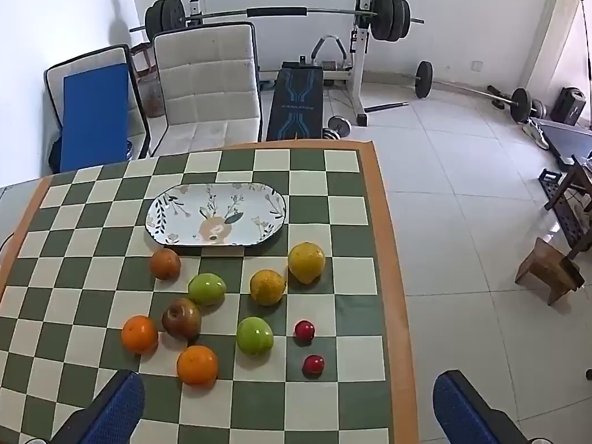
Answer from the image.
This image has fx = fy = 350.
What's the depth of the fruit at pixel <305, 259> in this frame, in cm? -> 57.7
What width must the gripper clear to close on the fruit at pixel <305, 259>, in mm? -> 64
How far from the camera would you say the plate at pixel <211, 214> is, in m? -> 0.687
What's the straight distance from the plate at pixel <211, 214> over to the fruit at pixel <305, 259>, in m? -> 0.236
